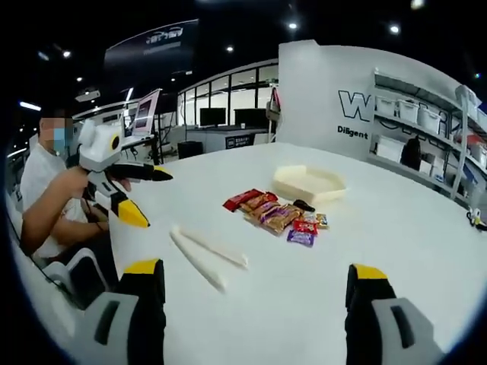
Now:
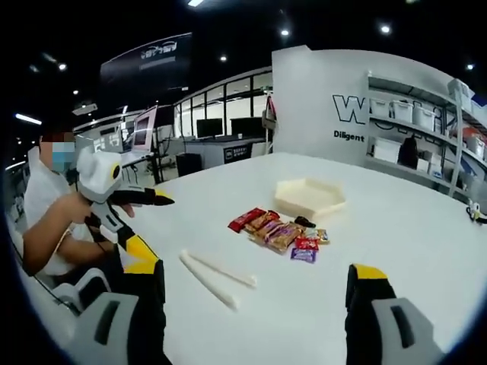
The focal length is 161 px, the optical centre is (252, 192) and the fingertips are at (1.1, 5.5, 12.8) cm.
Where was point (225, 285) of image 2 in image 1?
[215, 265]
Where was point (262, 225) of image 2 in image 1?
[259, 205]
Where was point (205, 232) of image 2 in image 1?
[199, 210]
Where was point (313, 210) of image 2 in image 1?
[312, 193]
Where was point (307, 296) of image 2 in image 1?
[303, 282]
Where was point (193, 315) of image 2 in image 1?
[178, 296]
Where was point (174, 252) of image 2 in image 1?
[166, 228]
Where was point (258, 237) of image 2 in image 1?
[253, 217]
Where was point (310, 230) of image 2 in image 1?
[308, 214]
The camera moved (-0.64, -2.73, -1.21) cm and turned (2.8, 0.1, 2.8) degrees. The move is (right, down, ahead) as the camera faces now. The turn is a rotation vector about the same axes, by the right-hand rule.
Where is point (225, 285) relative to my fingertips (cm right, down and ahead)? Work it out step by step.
Same point in image 1: (215, 265)
Lens distortion: too large to triangulate
Depth ≈ 20.4 cm
Right of the camera ≈ -4.0 cm
Down from the camera ≈ 13.6 cm
Offset = (right, down, depth) - fingertips = (-4.0, 13.6, 20.4) - (1.1, 5.5, 12.8) = (-5.1, 8.1, 7.6) cm
Between the fingers? no
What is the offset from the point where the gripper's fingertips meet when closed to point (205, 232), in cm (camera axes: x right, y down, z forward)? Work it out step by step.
Same point in image 1: (199, 210)
Lens distortion: too large to triangulate
Depth ≈ 32.4 cm
Right of the camera ≈ -10.1 cm
Down from the camera ≈ 8.5 cm
Offset = (right, down, depth) - fingertips = (-10.1, 8.5, 32.4) - (1.1, 5.5, 12.8) = (-11.2, 3.0, 19.6) cm
Between the fingers? no
